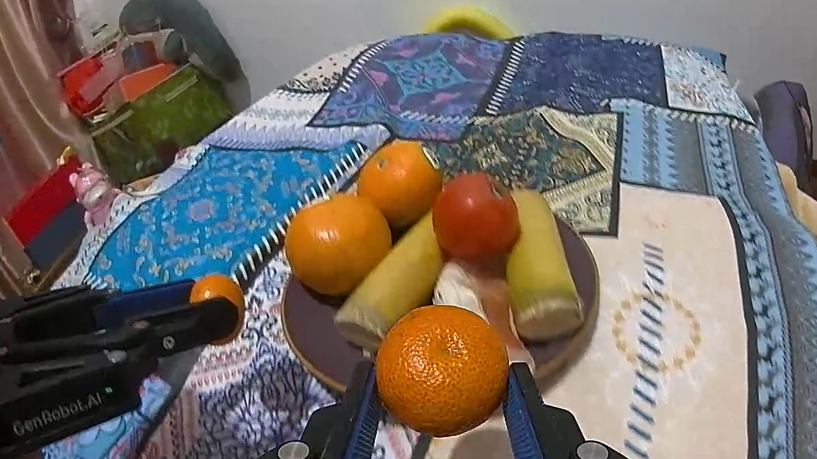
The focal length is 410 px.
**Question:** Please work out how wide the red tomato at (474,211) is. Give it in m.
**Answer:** 0.048 m

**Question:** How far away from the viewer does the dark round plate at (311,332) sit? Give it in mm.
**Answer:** 231 mm

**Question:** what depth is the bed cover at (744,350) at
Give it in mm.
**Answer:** 187 mm

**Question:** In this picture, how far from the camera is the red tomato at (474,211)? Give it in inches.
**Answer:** 8.5 in

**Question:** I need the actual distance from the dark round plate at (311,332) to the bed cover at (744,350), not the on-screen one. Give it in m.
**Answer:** 0.255 m

